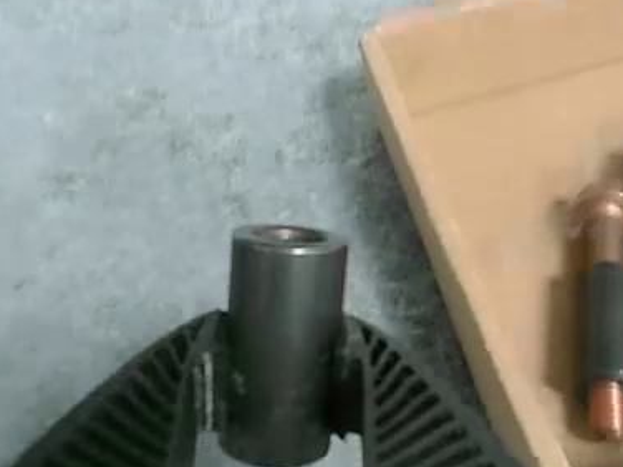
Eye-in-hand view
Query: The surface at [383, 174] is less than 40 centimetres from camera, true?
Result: yes
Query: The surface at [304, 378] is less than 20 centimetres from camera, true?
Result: yes
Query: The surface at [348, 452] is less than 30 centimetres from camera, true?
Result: yes
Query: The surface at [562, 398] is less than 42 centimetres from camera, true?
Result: yes
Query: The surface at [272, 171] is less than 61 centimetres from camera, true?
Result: yes
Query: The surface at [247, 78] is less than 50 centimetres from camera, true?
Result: yes
